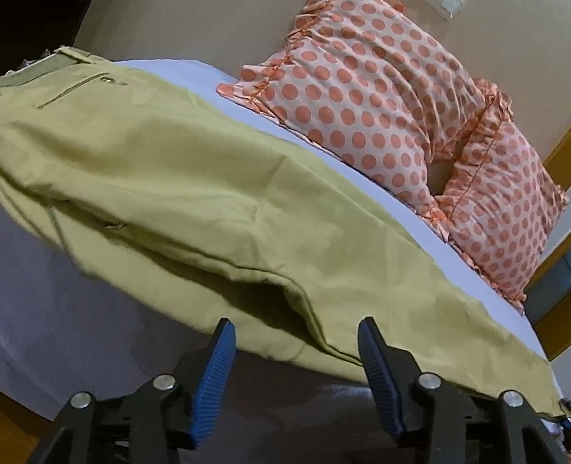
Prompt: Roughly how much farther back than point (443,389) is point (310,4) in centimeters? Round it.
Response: 45 cm more distance.

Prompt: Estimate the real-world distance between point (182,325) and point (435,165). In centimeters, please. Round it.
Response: approx 72 cm

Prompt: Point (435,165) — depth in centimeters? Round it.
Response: That's 66 cm.

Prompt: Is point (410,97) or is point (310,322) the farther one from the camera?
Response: It's point (410,97).

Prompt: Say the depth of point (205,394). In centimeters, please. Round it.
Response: I'd estimate 7 cm.

